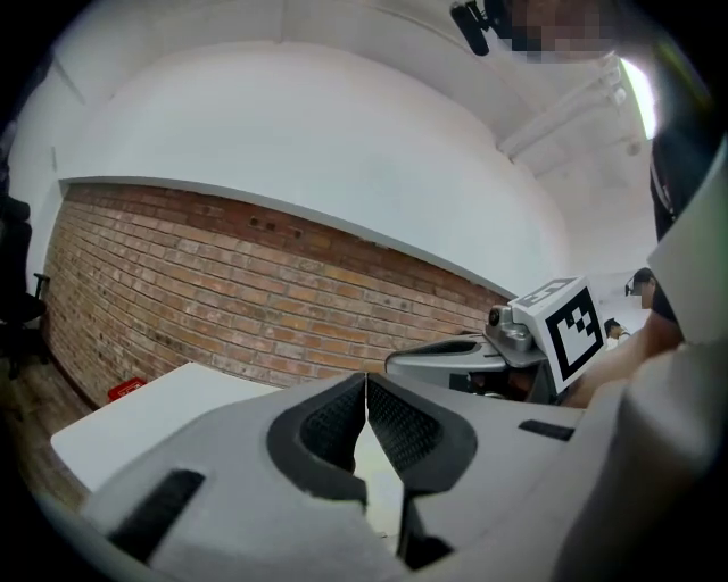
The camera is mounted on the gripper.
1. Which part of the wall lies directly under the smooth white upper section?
The brick section
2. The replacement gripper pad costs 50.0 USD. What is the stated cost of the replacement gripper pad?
50.0 USD
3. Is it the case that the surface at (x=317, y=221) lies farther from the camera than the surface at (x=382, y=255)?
nope
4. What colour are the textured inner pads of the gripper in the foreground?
The textured inner pads are black.
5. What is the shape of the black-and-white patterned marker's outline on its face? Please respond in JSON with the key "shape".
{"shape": "square"}
